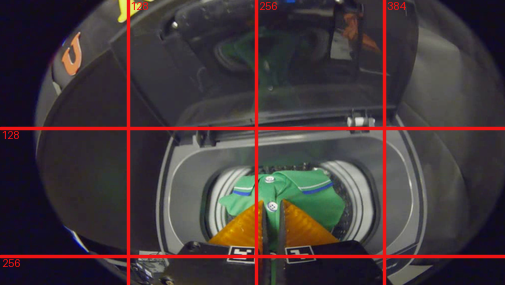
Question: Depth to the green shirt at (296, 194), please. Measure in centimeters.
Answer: 14 cm.

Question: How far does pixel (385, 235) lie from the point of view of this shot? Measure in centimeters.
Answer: 11 cm.

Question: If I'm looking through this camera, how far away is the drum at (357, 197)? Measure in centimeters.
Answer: 19 cm.

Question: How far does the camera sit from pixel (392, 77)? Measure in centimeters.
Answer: 12 cm.

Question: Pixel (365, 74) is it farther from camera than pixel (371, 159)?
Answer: No.

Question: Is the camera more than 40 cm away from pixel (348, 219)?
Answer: No.

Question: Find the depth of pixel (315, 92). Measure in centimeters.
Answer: 17 cm.

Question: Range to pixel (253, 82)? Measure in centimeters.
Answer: 17 cm.

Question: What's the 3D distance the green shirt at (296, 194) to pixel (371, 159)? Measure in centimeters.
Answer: 13 cm.

